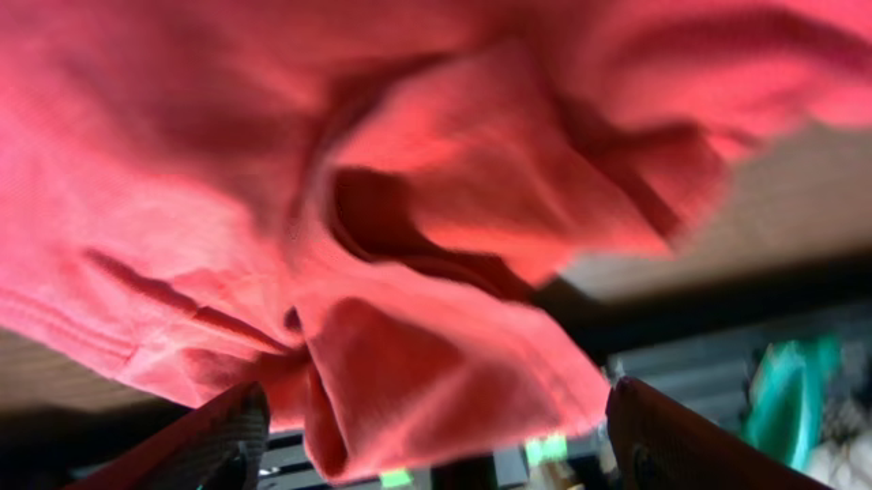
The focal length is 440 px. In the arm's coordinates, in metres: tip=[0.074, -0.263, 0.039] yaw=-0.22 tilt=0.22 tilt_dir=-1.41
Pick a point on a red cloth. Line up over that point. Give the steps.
Red cloth: pixel (309, 174)
Spot straight below the gripper: (424, 279)
Error right in the image ~ -0.029 m
Error up in the image ~ 0.029 m
Image right, in the arm's axes = (cos(yaw), sin(yaw)) = (cos(-0.22), sin(-0.22)) = (0.976, -0.218)
Image up, in the arm's axes = (-sin(yaw), cos(yaw)) = (0.218, 0.976)
Move = error right * image right + error up * image up = -0.029 * (0.976, -0.218) + 0.029 * (0.218, 0.976) = (-0.022, 0.035) m
Goal = tip + move = (0.074, -0.263) + (-0.022, 0.035) = (0.052, -0.228) m
Distance to move = sqrt((-0.022)**2 + 0.035**2) = 0.041 m
Lined up before moving (within 0.02 m)? 0.041 >= 0.02, so no
